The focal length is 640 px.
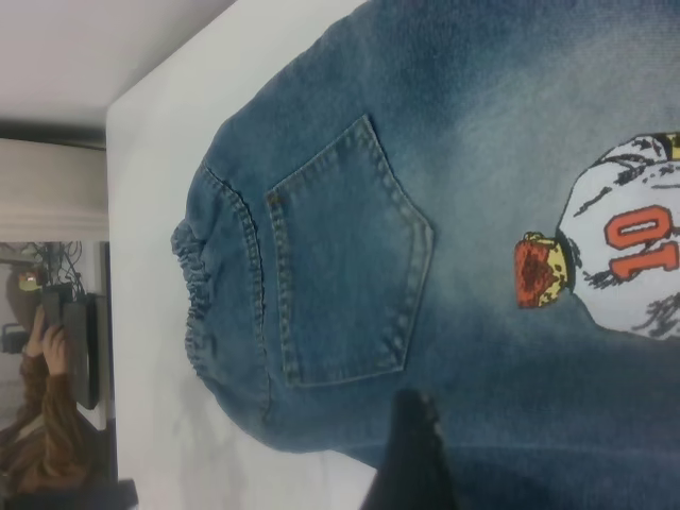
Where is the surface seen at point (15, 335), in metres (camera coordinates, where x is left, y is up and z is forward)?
(1.281, -0.301, 2.624)

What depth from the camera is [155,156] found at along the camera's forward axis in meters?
0.680

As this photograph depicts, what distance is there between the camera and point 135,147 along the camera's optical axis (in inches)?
29.28

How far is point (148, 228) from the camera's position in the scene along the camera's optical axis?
71.6 centimetres

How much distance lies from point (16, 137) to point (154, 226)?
377 mm

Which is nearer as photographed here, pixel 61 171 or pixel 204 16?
pixel 204 16

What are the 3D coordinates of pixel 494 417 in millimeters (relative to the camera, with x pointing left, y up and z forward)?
(-50, -48, 201)

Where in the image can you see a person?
[43,372]

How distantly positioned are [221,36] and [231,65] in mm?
31

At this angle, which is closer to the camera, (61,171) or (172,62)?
(172,62)

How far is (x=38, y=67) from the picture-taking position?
0.660 m

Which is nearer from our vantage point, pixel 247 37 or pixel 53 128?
pixel 247 37

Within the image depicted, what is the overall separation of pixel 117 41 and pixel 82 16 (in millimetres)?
57

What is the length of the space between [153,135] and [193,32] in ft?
0.472

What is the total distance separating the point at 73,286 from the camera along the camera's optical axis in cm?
185.0

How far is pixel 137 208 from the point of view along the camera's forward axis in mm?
752

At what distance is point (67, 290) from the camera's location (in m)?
1.915

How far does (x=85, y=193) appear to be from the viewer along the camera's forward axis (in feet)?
3.051
